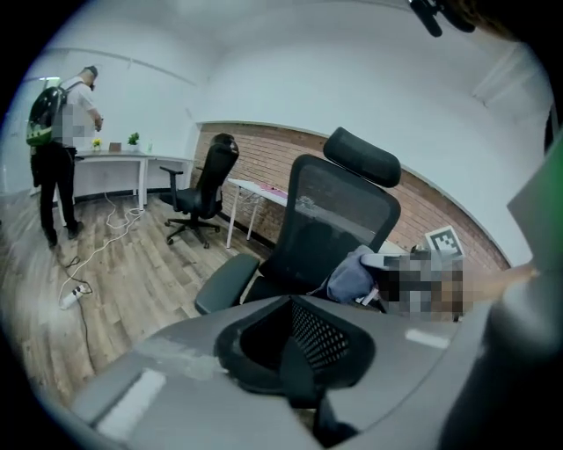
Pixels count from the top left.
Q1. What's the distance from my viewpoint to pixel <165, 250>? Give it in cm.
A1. Pixel <165, 250> is at a depth of 97.5 cm.

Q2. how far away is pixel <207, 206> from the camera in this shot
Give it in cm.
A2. The depth at pixel <207, 206> is 108.8 cm.

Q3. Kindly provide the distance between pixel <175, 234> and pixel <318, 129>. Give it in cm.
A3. Measured in 3D, the distance from pixel <175, 234> to pixel <318, 129> is 169.4 cm.

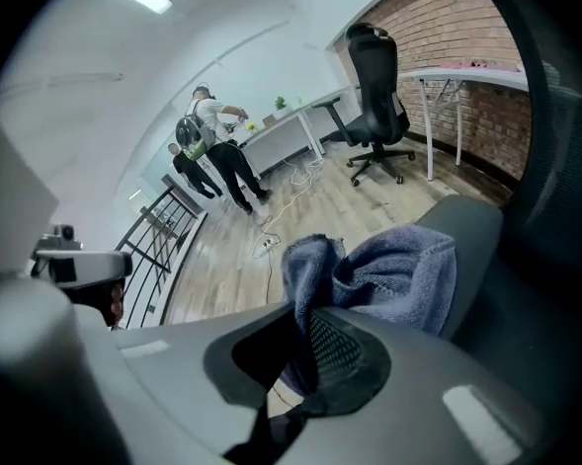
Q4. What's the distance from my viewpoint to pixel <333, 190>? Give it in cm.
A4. Pixel <333, 190> is at a depth of 133.3 cm.

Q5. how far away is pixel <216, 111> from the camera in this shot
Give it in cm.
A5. The depth at pixel <216, 111> is 127.0 cm.

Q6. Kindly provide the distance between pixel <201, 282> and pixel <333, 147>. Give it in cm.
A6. Measured in 3D, the distance from pixel <201, 282> to pixel <333, 147> is 252.2 cm.

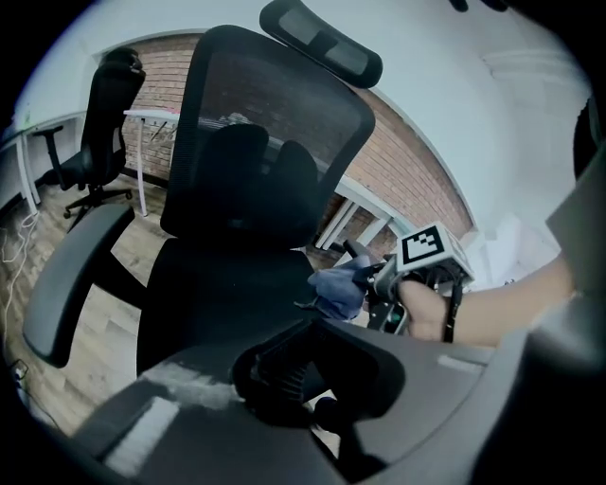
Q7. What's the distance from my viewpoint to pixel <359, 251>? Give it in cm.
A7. Pixel <359, 251> is at a depth of 37.3 cm.

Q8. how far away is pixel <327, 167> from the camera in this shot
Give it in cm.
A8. The depth at pixel <327, 167> is 37.3 cm.

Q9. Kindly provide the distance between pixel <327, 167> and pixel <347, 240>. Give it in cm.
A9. Measured in 3D, the distance from pixel <327, 167> to pixel <347, 240> is 22.0 cm.

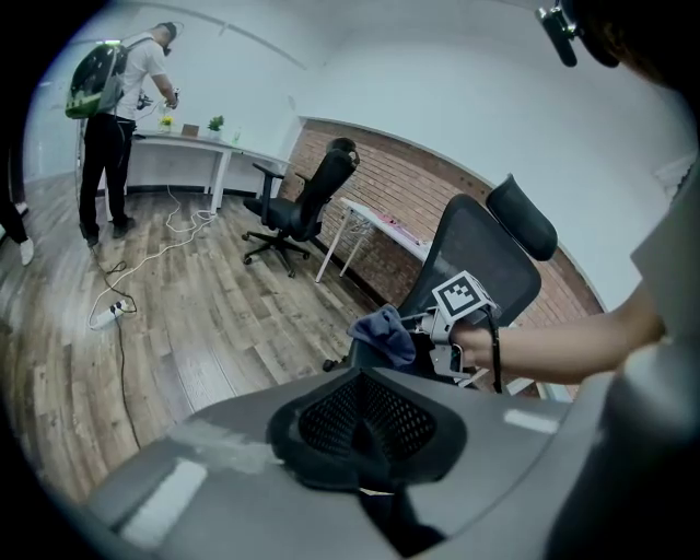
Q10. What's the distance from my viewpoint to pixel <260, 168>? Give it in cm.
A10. Pixel <260, 168> is at a depth of 80.0 cm.

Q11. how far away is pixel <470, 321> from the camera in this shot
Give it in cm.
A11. The depth at pixel <470, 321> is 23.2 cm.

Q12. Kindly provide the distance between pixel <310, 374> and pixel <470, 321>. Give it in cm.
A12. Measured in 3D, the distance from pixel <310, 374> to pixel <470, 321> is 81.8 cm.

